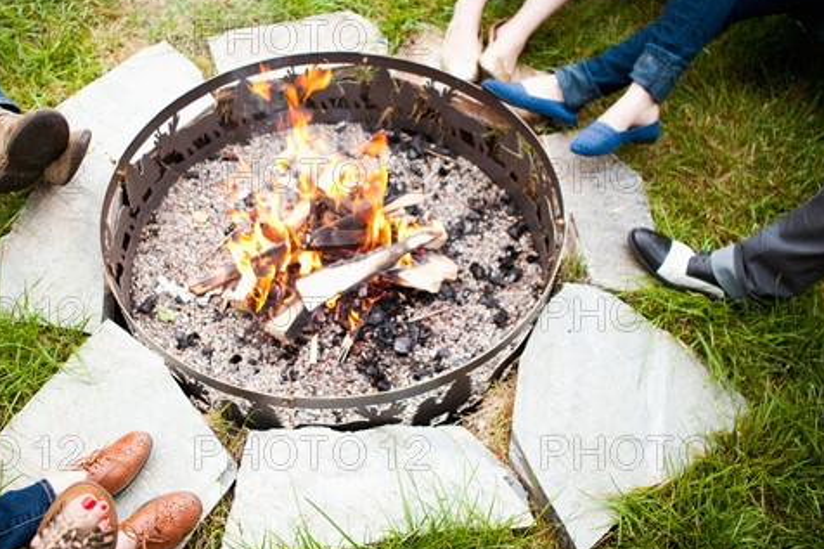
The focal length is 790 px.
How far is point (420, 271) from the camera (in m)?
2.275
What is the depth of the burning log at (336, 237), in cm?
226.8
